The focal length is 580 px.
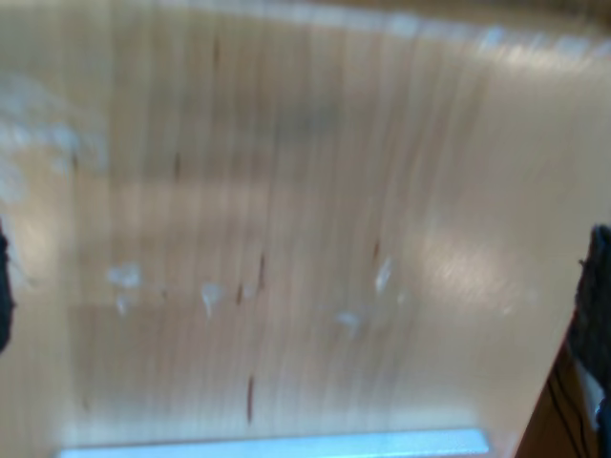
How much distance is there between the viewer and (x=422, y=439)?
0.571 feet

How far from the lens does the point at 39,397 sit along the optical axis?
145 millimetres

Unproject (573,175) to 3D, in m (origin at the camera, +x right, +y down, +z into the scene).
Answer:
(0.062, -0.012, 0.138)

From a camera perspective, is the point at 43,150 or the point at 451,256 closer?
the point at 43,150

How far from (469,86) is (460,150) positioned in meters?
0.01

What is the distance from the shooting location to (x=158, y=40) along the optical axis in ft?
0.35

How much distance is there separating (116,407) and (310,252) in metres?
0.07

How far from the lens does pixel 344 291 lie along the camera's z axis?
144 millimetres

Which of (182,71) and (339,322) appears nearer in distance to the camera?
(182,71)

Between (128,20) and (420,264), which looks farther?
(420,264)

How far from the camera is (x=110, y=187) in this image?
12.0 cm

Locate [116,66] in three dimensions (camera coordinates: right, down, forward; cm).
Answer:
(-3.6, -3.0, 10.9)

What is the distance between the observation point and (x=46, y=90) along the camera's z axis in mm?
109

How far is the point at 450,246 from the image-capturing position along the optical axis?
0.468ft

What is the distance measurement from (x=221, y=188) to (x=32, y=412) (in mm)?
78

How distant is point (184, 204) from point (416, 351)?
76 mm

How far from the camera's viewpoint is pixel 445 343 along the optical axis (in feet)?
0.52

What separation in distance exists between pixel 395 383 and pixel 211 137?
3.46 inches

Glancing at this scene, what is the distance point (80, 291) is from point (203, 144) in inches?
1.78

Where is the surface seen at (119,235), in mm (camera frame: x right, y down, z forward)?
(-42, 2, 126)

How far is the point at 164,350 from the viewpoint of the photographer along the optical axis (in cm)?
14.4
